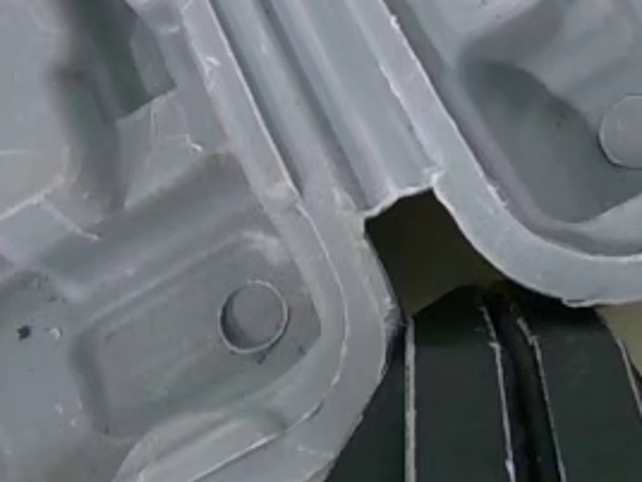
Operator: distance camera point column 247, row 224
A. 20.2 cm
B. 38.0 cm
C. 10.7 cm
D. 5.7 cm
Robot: C
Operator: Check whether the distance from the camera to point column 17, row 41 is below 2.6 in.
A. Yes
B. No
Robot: B
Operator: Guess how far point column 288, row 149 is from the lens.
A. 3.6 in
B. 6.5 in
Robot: A
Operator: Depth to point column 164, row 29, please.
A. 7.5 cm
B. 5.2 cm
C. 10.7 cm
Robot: C
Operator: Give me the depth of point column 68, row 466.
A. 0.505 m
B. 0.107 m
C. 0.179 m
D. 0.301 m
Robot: B
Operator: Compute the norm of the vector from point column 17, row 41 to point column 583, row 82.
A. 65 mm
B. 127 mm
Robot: A
